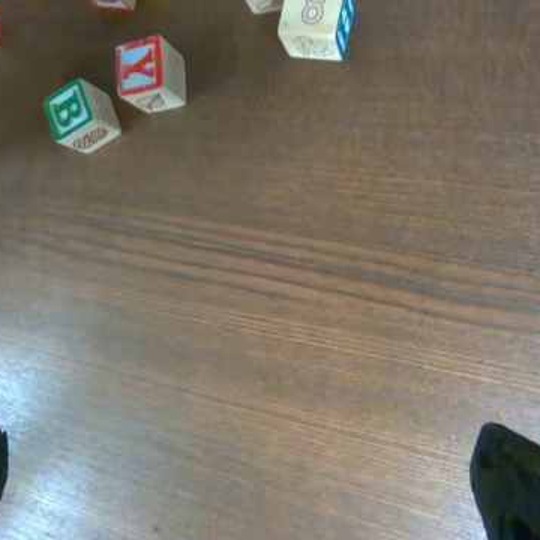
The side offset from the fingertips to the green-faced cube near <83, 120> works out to 9.5 cm to the left.
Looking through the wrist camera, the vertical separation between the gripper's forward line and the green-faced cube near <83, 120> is 3.0 cm up.
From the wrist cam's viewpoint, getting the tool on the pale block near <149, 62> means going up.
